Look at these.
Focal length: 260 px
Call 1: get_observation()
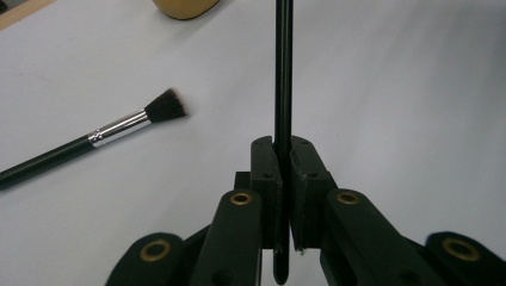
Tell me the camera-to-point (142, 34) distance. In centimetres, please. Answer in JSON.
{"result_cm": 27.8}
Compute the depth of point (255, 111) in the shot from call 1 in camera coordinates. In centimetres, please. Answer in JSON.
{"result_cm": 20.8}
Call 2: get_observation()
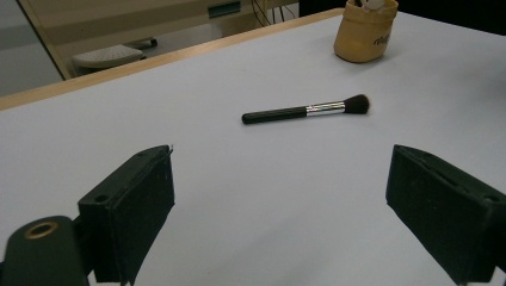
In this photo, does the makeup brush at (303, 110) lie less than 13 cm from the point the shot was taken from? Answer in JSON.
{"result": false}
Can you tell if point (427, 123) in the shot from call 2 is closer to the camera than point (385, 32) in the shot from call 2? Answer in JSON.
{"result": true}
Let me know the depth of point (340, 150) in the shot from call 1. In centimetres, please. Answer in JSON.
{"result_cm": 18.2}
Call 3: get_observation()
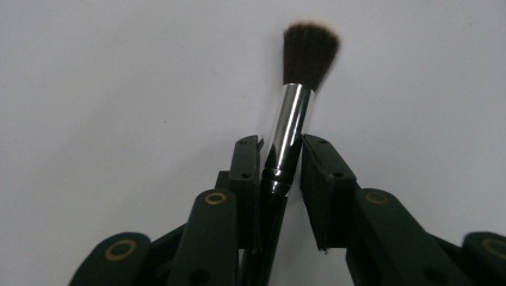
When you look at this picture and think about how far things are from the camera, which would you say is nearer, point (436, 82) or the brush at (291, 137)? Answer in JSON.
{"result": "brush at (291, 137)"}
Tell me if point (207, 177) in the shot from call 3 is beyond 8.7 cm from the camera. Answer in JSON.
{"result": true}
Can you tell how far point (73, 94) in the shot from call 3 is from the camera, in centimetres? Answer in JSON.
{"result_cm": 12.2}
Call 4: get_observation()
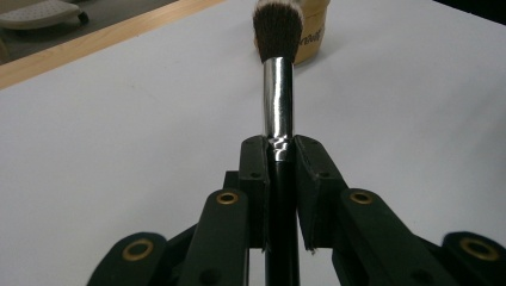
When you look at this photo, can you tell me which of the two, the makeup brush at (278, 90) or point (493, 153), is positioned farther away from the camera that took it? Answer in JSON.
{"result": "point (493, 153)"}
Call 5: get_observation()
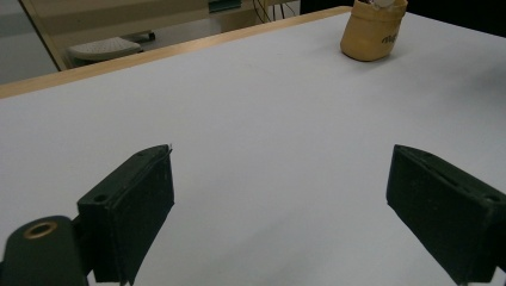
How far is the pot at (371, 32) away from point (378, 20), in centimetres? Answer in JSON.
{"result_cm": 1.7}
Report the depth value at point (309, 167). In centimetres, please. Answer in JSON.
{"result_cm": 23.6}
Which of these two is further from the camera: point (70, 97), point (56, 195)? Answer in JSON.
{"result": "point (70, 97)"}
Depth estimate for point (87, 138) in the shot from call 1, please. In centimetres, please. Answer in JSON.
{"result_cm": 19.4}
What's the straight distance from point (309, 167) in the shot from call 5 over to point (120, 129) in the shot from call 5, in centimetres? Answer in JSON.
{"result_cm": 20.2}
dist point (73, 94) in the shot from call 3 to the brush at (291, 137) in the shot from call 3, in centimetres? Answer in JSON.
{"result_cm": 10.5}
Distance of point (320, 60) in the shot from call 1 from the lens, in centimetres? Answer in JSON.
{"result_cm": 23.4}
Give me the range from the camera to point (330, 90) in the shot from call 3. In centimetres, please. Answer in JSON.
{"result_cm": 11.9}
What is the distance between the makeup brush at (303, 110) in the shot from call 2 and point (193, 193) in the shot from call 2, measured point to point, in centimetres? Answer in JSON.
{"result_cm": 15.3}
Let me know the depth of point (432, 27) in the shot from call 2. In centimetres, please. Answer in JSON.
{"result_cm": 50.7}
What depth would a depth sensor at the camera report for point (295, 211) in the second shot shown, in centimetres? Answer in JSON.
{"result_cm": 20.8}
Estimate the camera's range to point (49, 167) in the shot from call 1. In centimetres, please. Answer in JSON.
{"result_cm": 19.1}
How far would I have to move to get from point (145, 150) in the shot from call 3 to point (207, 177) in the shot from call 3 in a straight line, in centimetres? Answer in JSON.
{"result_cm": 3.0}
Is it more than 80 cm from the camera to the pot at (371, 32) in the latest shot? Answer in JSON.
{"result": false}
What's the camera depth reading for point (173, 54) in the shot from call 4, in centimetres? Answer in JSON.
{"result_cm": 33.5}
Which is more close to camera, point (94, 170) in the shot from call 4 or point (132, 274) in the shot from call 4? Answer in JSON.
{"result": "point (132, 274) in the shot from call 4"}
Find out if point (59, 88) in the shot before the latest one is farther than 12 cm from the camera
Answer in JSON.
{"result": true}
